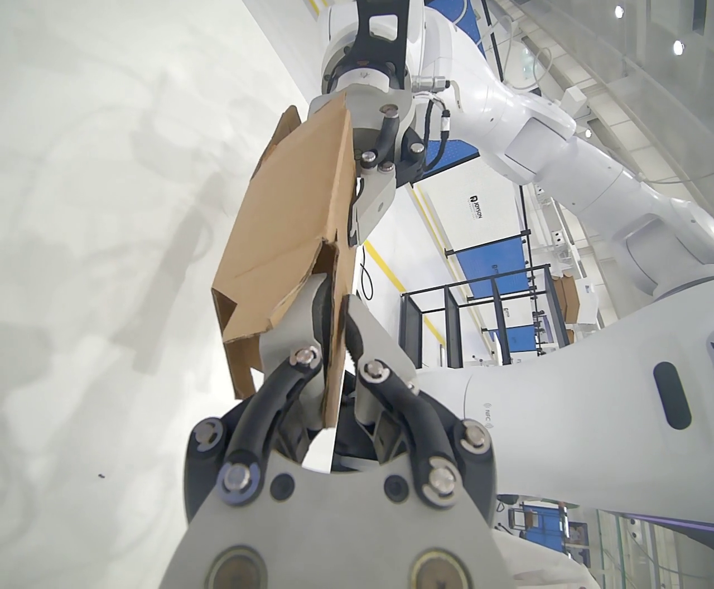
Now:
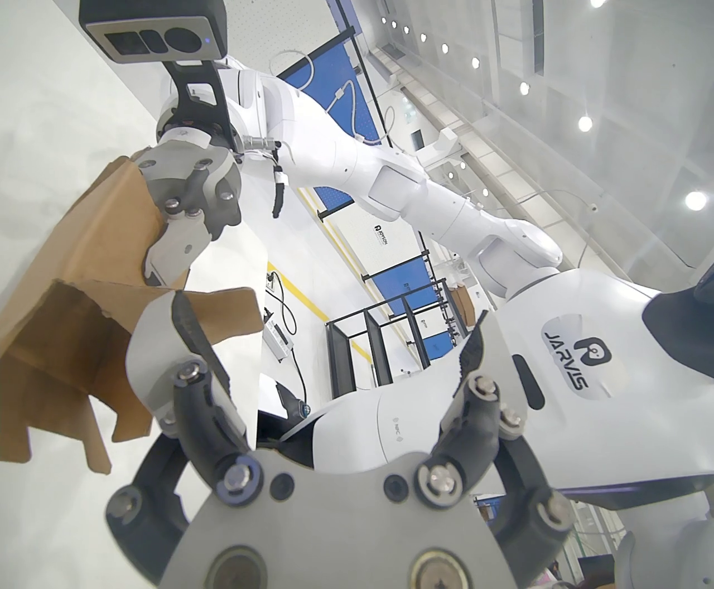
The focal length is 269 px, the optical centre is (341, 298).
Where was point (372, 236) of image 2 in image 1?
[465, 208]
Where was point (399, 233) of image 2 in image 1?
[499, 207]
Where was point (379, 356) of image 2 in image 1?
[452, 337]
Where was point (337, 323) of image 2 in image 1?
[413, 296]
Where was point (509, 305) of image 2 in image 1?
[661, 304]
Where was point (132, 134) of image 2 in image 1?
[264, 81]
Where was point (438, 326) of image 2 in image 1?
[522, 318]
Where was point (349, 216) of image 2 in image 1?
[443, 182]
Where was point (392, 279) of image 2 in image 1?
[479, 258]
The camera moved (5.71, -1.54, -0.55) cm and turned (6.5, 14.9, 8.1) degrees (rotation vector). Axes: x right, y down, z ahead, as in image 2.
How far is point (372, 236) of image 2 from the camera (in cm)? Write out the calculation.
Same point in image 1: (465, 208)
Lens distortion: small
Without the rotation = (465, 208) rotated by (-6.5, -14.9, -8.1) degrees = (375, 236)
Shift in x = 375 - 372 = 3 px, too small to triangulate
Depth: about 364.9 cm
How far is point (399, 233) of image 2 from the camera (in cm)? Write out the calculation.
Same point in image 1: (499, 207)
Lens distortion: small
Without the rotation = (499, 207) rotated by (-6.5, -14.9, -8.1) degrees = (402, 233)
Shift in x = 402 - 399 = 3 px, too small to triangulate
Depth: about 360.6 cm
